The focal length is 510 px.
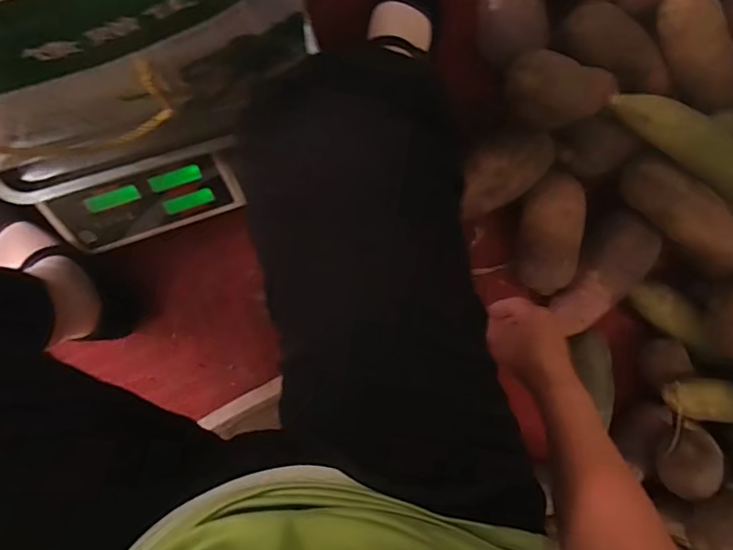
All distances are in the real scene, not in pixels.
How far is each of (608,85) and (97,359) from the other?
0.705 meters

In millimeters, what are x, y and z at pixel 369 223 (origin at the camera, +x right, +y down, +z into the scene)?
(3, -41, 399)

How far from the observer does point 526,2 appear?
0.557 meters

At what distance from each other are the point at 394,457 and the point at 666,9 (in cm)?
58.9

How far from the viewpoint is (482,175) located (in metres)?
0.603

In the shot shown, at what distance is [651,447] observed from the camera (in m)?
0.681

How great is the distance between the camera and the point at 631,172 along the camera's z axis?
0.599 metres

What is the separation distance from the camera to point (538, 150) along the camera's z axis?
1.977ft

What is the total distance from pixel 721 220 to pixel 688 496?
0.361 meters

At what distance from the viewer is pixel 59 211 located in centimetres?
57.3

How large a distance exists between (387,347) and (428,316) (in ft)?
0.127

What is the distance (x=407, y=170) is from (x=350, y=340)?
0.139 m

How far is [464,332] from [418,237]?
3.19 inches

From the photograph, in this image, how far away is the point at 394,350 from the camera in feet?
1.266

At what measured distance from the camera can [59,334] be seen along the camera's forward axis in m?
0.531

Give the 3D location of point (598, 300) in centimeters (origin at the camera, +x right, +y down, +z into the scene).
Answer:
(30.1, 3.3, 64.6)

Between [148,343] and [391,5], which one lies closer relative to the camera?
[391,5]

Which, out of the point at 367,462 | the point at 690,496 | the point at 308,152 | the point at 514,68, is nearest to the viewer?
the point at 367,462

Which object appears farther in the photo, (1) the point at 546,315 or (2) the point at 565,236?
(2) the point at 565,236

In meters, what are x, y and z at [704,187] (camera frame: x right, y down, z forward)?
(0.387, -0.100, 0.559)

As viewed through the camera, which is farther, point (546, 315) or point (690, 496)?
point (690, 496)

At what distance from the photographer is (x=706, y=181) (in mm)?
554

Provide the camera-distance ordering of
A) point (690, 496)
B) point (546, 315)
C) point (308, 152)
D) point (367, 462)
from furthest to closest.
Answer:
point (690, 496)
point (546, 315)
point (308, 152)
point (367, 462)
